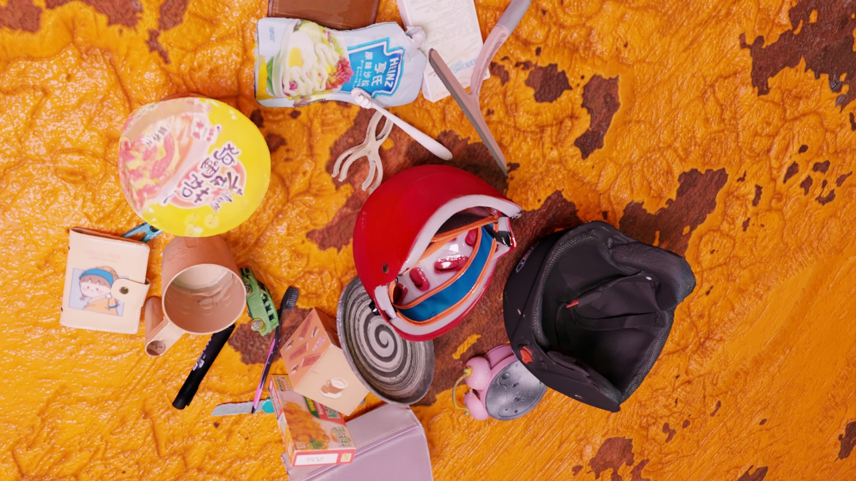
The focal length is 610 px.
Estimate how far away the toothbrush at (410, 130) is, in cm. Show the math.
Opposite edges: (351, 90), (450, 159)
Physical span across the view ~ 14.4 cm
Apparent span = sqrt((450 - 351)**2 + (159 - 90)**2) = 121 px
Distance from the camera = focal length * physical span / apparent span = 610 * 14.4 / 121 = 72.6 cm
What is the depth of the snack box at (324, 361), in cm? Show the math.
Opposite edges: (304, 318), (350, 414)
Physical span across the view ~ 13.9 cm
Apparent span = sqrt((350 - 304)**2 + (414 - 318)**2) = 106 px
Distance from the camera = focal length * physical span / apparent span = 610 * 13.9 / 106 = 80.0 cm
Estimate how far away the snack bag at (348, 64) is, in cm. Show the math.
Opposite edges: (255, 62), (426, 62)
Physical span across the view ~ 18.7 cm
Apparent span = 426 - 255 = 171 px
Distance from the camera = focal length * physical span / apparent span = 610 * 18.7 / 171 = 66.7 cm
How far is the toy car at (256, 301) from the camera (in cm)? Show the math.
Opposite edges: (249, 267), (262, 336)
Physical span across the view ~ 8.6 cm
Apparent span = sqrt((262 - 249)**2 + (336 - 267)**2) = 70 px
Distance from the camera = focal length * physical span / apparent span = 610 * 8.6 / 70 = 74.9 cm
